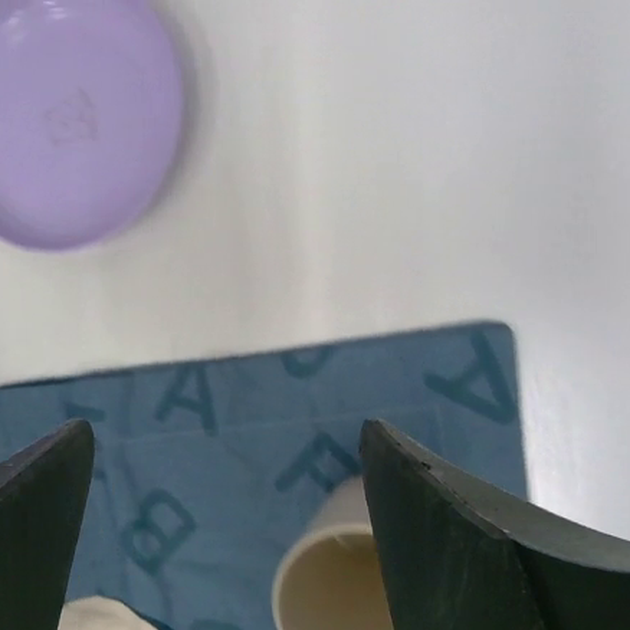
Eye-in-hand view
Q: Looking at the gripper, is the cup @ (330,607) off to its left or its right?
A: Right
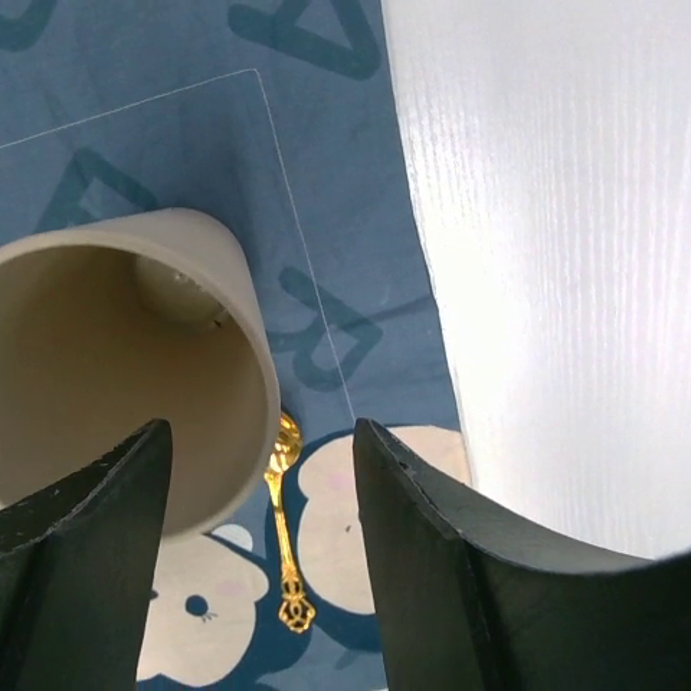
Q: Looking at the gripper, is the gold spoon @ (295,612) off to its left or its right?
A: Right
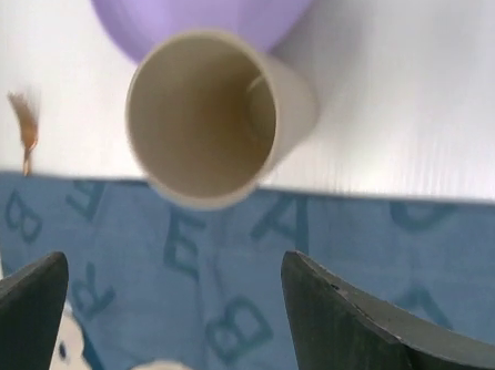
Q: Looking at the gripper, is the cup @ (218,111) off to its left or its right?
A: Right
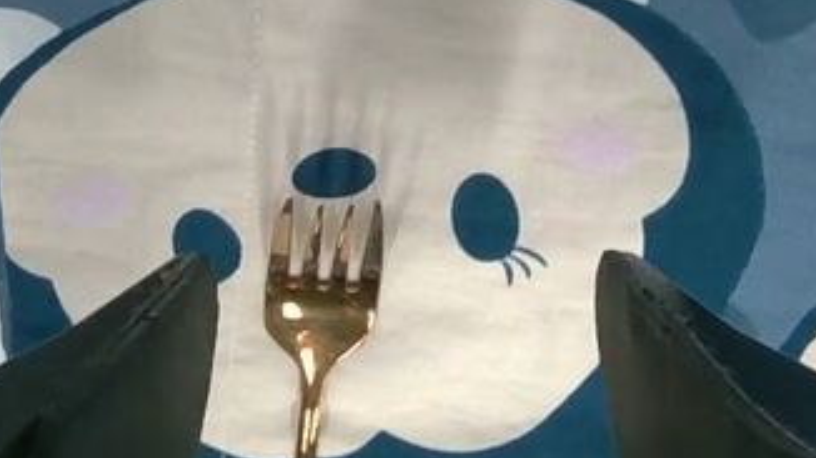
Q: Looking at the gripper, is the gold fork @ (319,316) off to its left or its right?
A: Left
